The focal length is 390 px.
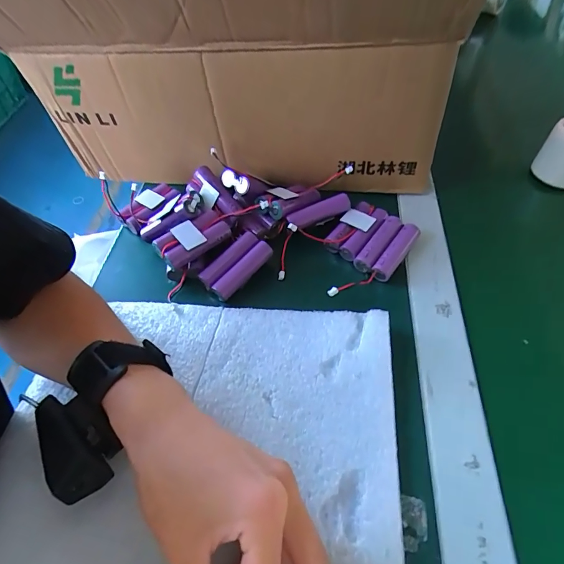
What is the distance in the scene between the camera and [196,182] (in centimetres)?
39.0

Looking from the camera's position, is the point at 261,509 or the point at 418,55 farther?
the point at 418,55

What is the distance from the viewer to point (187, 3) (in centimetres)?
28.1

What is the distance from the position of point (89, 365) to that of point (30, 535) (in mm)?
107

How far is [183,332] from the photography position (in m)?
0.33

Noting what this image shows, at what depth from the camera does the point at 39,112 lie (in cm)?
200.9

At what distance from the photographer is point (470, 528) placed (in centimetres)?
24.1

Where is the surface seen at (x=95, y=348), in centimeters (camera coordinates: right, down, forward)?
(-11.6, 4.1, 24.3)

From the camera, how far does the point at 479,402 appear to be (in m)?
0.29

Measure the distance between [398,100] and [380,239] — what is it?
0.513 ft

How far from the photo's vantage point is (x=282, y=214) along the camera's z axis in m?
0.38

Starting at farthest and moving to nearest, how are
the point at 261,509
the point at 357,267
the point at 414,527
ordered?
the point at 357,267 > the point at 414,527 > the point at 261,509

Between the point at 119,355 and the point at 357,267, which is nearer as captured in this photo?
the point at 119,355

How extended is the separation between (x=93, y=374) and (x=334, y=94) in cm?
35.1

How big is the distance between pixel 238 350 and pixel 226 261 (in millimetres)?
88

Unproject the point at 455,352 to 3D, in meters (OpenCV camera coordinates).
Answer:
(0.140, 0.057, 0.314)

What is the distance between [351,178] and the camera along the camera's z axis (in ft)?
1.37

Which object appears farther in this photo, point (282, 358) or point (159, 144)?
point (159, 144)

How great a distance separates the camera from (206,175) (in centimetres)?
38.6

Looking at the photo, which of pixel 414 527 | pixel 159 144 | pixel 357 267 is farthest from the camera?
pixel 159 144

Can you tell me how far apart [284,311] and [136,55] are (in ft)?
0.83

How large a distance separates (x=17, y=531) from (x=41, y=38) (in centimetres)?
36.9

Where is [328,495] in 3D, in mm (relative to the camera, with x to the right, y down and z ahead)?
(29, 136, 248)
